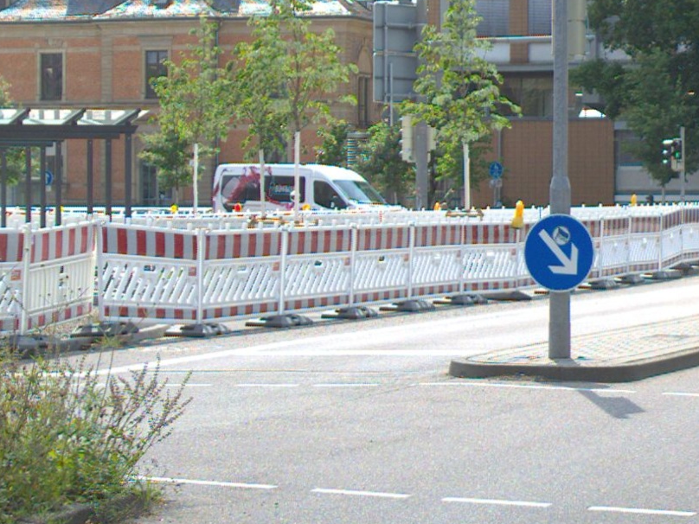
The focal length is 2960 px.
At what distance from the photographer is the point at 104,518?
40.2 ft

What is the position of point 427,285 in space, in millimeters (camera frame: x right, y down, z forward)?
(951, 284, 36021)

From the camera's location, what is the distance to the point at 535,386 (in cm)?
2131

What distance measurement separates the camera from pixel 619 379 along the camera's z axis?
22250mm

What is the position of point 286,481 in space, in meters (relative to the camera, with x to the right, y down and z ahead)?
(-0.31, 1.08, 14.70)

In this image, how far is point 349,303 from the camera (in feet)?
110

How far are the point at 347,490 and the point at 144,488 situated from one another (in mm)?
2067

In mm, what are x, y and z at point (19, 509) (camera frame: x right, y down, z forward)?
(-1310, 976, 11791)

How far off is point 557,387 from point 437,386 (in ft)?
3.81

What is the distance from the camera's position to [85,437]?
42.4 feet

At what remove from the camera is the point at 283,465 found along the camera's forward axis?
1537 cm

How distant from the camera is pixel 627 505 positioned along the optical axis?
14.2 meters

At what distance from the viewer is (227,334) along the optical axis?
2942cm

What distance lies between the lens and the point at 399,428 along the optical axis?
17.9 m
